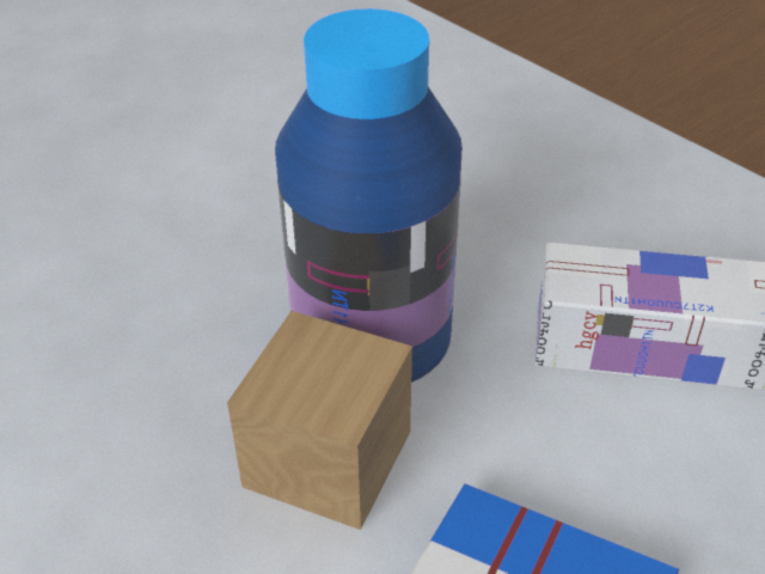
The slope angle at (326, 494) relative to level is 90 deg.
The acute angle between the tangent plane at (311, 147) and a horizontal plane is 60 deg.
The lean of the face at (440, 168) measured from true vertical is 30 deg.
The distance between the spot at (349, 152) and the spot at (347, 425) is 6 cm.
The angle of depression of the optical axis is 43 deg.
